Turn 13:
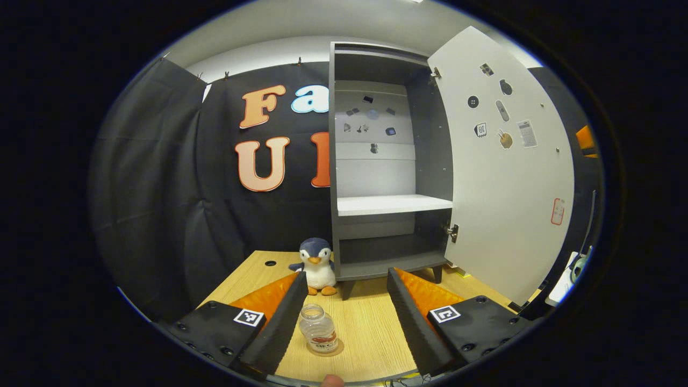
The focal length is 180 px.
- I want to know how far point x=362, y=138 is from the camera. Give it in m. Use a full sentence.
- In camera coordinates, point x=362, y=138 has a depth of 0.701 metres.
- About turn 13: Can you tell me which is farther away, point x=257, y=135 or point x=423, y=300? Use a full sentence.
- Of point x=257, y=135 and point x=423, y=300, the camera is farther from point x=257, y=135.
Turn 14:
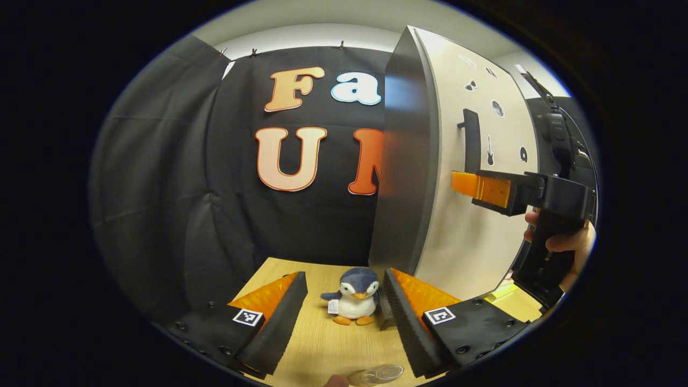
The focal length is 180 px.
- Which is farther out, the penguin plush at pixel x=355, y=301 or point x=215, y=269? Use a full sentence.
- Comparing how far the penguin plush at pixel x=355, y=301 and point x=215, y=269 are from the camera, the farther is point x=215, y=269.
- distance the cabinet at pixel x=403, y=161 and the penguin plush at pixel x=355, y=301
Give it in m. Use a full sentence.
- The direct distance between the cabinet at pixel x=403, y=161 and the penguin plush at pixel x=355, y=301 works out to 0.416 metres.
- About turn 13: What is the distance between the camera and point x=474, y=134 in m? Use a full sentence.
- The camera depth at point x=474, y=134 is 0.337 metres.
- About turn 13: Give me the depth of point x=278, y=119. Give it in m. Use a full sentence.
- From where the picture was taken, point x=278, y=119 is about 0.812 metres away.
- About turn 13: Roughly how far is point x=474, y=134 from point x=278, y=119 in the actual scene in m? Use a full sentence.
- Point x=474, y=134 and point x=278, y=119 sit about 0.907 metres from each other.
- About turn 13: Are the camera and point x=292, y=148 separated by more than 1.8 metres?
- no
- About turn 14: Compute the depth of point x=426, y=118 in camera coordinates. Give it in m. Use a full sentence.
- Seen from the camera, point x=426, y=118 lies at a depth of 0.239 metres.
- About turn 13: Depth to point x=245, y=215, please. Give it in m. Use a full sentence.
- The camera's distance to point x=245, y=215 comes out to 0.859 metres.
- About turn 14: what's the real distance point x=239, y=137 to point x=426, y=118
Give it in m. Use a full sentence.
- Point x=239, y=137 and point x=426, y=118 are 0.788 metres apart.
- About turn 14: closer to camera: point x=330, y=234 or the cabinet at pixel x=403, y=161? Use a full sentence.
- From the camera's viewpoint, the closer of point x=330, y=234 and the cabinet at pixel x=403, y=161 is the cabinet at pixel x=403, y=161.
